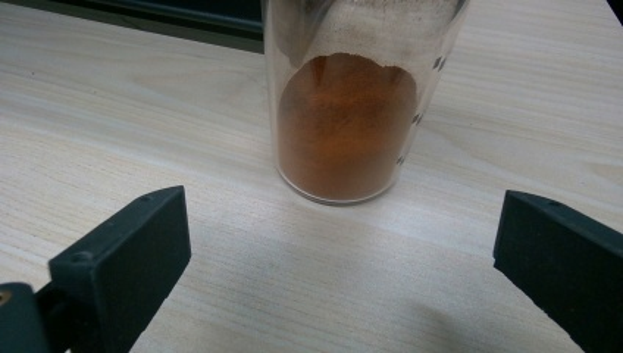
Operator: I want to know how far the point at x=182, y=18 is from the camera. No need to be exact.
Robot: around 25 cm
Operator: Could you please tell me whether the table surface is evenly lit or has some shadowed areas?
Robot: The lighting is uneven, with a soft shadow visible on the table near the bottom of the photo.
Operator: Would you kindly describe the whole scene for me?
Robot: A clear container partly filled with reddish-brown powder stands on a pale, wood-grained surface. Two dark gripper fingers reach in from the left and right sides. Part of a dark object is visible along the top left edge.
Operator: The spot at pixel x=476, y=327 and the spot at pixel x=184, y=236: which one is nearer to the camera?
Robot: the spot at pixel x=184, y=236
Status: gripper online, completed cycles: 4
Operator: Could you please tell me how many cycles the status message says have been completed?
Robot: 4 cycles
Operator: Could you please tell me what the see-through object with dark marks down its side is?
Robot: It is a clear cup or beaker-like container with some powder in it.
